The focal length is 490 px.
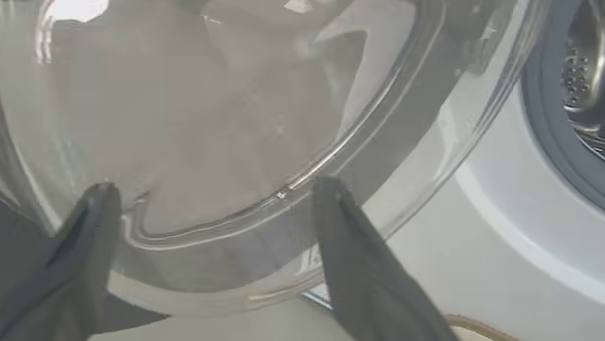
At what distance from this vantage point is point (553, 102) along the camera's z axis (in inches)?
17.36

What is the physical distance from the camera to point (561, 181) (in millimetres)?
477

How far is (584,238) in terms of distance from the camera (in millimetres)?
498

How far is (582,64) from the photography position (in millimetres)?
713

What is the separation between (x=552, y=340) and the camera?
0.552 meters

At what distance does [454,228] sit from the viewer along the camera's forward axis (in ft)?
1.723

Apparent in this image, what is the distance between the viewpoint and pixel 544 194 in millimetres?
488

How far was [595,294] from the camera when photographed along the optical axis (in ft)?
1.666
